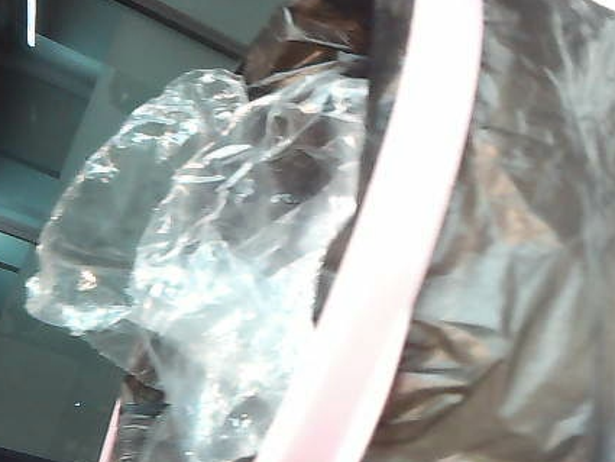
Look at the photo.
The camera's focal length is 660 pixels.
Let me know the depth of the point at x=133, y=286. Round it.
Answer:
27 cm.
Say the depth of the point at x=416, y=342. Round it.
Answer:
12 cm.
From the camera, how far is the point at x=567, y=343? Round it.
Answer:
12 cm.
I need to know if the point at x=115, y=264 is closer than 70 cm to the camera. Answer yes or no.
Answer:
Yes.
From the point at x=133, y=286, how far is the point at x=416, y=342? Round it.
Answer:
18 cm.
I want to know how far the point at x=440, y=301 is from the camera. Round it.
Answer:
12 cm.
